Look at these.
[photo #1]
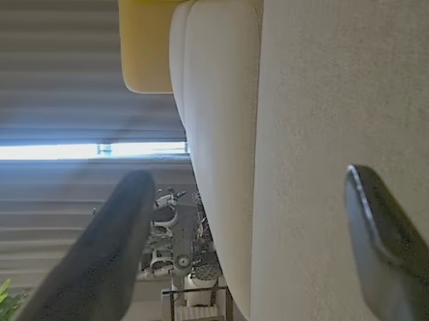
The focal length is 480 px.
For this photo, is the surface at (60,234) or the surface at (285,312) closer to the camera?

The surface at (285,312)

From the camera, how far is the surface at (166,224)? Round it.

3.7 metres

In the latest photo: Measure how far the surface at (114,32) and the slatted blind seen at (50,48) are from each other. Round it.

0.5 metres

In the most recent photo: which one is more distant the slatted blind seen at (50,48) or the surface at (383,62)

The slatted blind seen at (50,48)

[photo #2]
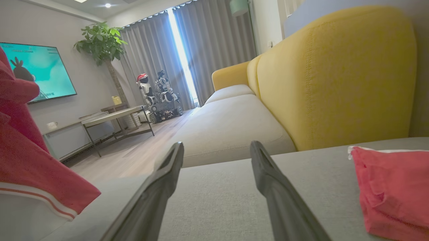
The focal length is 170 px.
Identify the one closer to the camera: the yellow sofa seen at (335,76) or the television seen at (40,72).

The yellow sofa

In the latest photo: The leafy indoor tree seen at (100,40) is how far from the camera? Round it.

2.8 metres

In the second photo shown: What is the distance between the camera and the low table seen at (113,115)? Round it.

2.1 metres

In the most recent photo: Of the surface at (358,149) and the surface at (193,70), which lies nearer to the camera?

The surface at (358,149)

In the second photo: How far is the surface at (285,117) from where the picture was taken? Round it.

0.7 metres

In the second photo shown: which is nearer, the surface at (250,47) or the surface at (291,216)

The surface at (291,216)

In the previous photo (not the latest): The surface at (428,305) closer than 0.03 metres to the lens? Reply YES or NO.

NO

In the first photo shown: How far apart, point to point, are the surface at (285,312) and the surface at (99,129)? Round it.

3.8 metres

